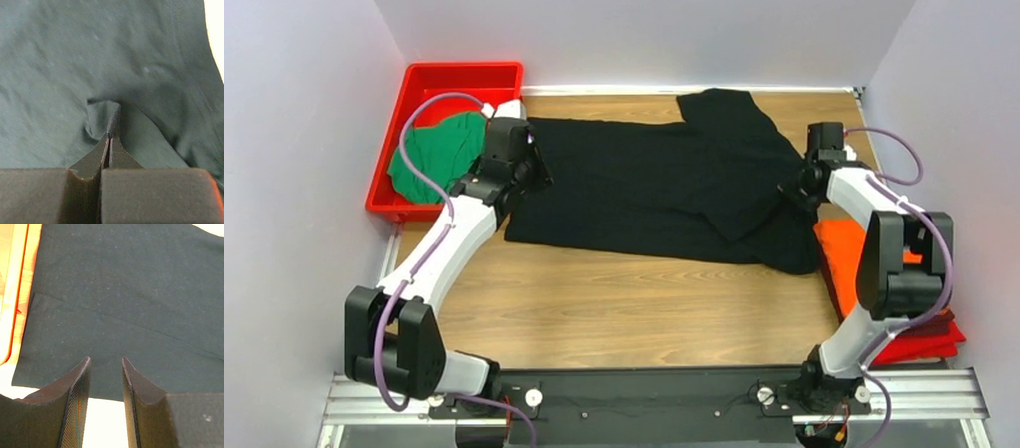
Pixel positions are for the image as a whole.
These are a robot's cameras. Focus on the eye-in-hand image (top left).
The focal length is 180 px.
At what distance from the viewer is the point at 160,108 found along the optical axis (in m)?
0.168

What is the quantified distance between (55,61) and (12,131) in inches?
4.97

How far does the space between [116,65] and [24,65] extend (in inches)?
4.29

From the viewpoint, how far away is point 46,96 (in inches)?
8.27

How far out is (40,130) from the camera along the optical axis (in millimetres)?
233

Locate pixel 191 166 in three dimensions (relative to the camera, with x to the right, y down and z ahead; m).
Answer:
(0.078, 0.053, 0.174)

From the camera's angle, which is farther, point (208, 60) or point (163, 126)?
point (163, 126)

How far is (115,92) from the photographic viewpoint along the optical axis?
6.97 inches

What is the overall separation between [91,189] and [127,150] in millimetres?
141

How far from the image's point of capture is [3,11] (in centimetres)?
19.0

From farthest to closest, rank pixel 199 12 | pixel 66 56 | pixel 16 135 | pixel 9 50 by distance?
pixel 16 135, pixel 9 50, pixel 66 56, pixel 199 12

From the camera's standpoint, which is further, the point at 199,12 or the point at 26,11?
the point at 26,11

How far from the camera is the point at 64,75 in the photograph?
0.191 meters

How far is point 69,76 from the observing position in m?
0.190

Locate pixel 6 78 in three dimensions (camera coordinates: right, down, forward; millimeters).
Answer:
(-126, -40, 222)

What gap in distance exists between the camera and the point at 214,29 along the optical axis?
132mm

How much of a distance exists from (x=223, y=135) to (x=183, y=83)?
5.8 centimetres

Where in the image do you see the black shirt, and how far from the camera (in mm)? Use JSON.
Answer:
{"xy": [37, 70], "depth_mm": 201}
